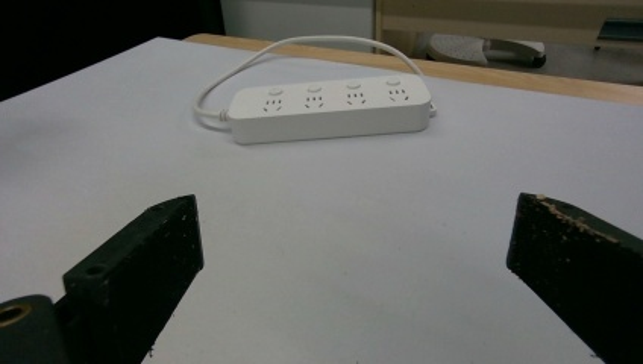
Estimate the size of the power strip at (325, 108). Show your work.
Real size ≈ 19.5 cm
Opposite edges: (227, 116), (430, 101)
Size in pixels = sqrt((430 - 227)^2 + (116 - 101)^2) = 204 px
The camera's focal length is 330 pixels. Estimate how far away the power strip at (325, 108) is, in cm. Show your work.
Depth = focal length * real size / size in pixels = 330 * 19.5 / 204 = 31.5 cm
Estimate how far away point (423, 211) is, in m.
0.250
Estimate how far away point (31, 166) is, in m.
0.343
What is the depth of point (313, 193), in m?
0.276
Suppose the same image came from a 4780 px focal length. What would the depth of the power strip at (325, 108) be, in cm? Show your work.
Depth = focal length * real size / size in pixels = 4780 * 19.5 / 204 = 456.9 cm
